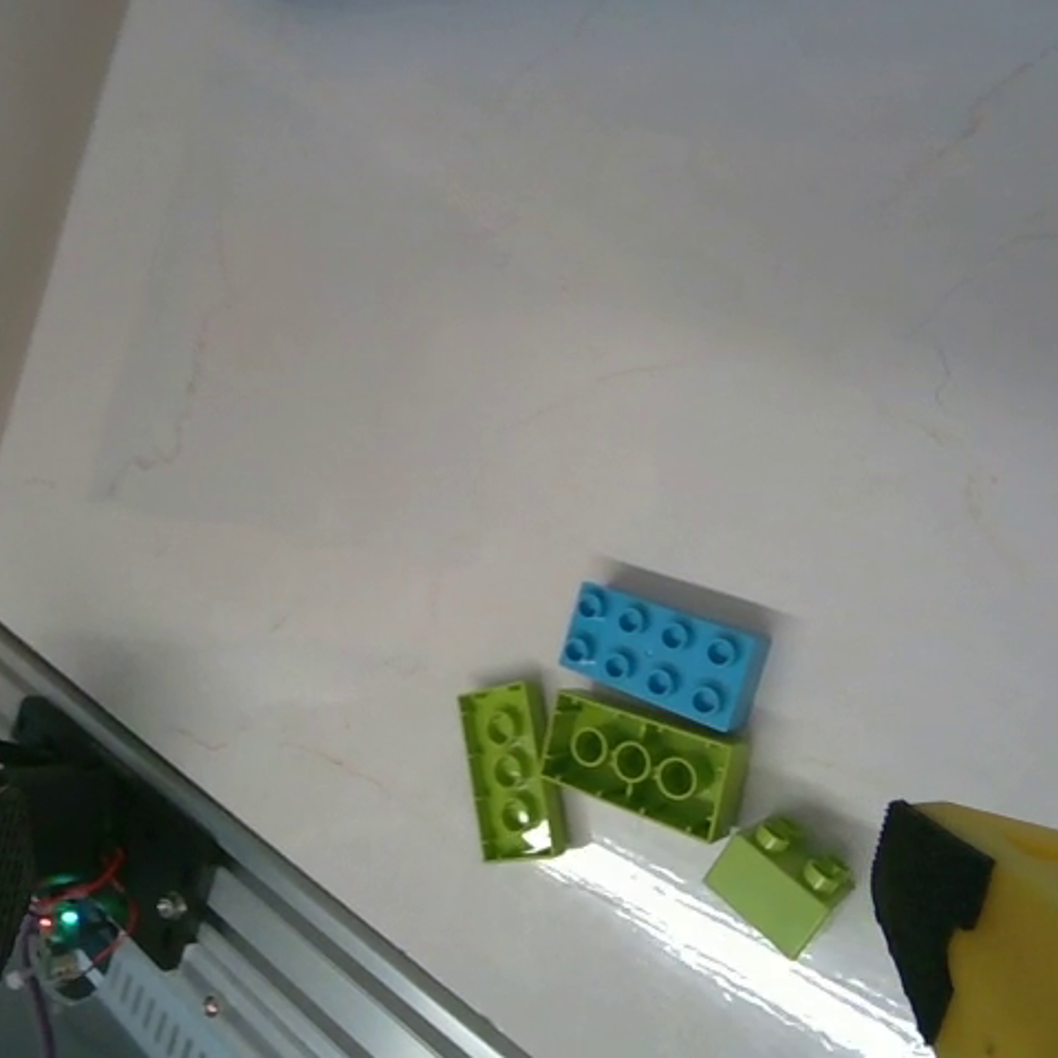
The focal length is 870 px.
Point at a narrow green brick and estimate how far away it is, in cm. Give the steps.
Location: (510, 770)
Edge pixels: (500, 686), (527, 858)
Size in the image = sqrt((527 - 500)**2 + (858 - 686)**2) = 174 px
Real size ~ 6.4 cm
Distance = focal length * real size / size in the image = 870 * 6.4 / 174 = 32.0 cm
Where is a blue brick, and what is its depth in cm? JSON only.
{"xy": [666, 655], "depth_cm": 28.6}
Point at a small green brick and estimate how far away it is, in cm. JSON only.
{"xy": [779, 882], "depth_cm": 24.5}
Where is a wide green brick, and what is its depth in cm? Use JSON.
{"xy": [646, 765], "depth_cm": 28.3}
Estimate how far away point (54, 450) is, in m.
0.571
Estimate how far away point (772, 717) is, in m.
0.281
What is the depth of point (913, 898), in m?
0.087
